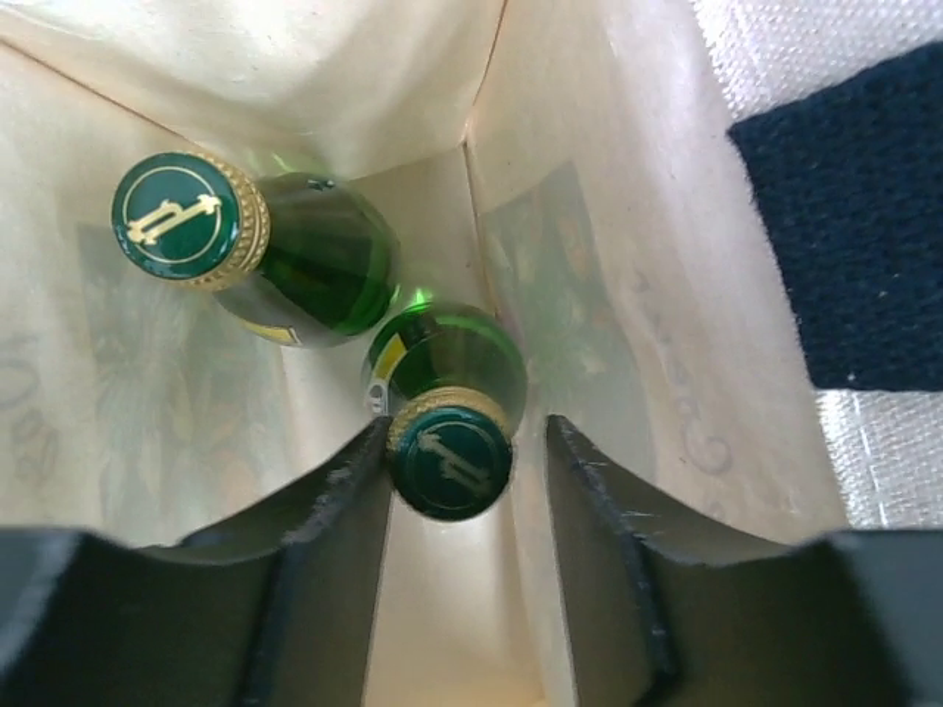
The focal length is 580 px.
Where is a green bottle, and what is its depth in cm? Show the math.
Pixel: (292, 251)
Opposite edges: (223, 306), (289, 175)
Span in the image = √((289 - 223)² + (306 - 175)²) = 147 px
Physical span ≈ 4.6 cm
Distance = focal length · physical span / span in the image = 580 · 4.6 / 147 = 18.1 cm
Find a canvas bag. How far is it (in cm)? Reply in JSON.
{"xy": [535, 140], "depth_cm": 17.6}
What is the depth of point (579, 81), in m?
0.119
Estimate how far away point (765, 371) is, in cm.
9.1
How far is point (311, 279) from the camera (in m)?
0.183
